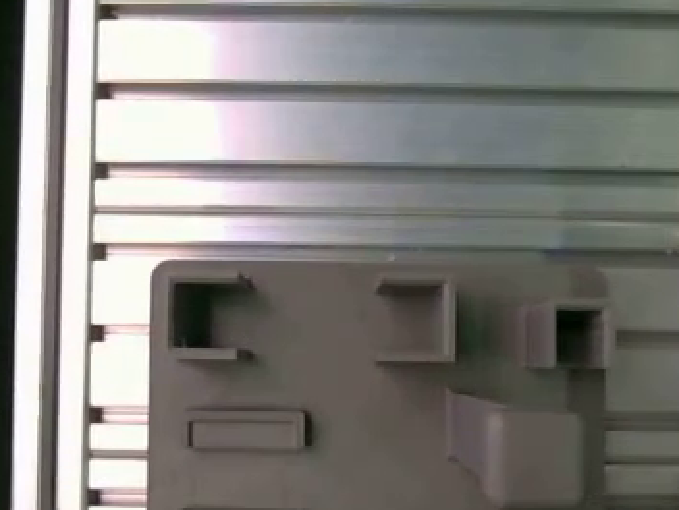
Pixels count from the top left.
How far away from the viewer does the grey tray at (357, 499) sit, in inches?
Roughly 13.9in.
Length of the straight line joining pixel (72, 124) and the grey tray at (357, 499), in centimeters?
Straight line: 23.0cm.
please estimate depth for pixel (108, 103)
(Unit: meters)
Estimated at 0.385m.
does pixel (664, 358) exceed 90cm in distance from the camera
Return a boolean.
false
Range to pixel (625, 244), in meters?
Somewhere near 0.376m.
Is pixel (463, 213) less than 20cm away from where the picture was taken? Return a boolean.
false
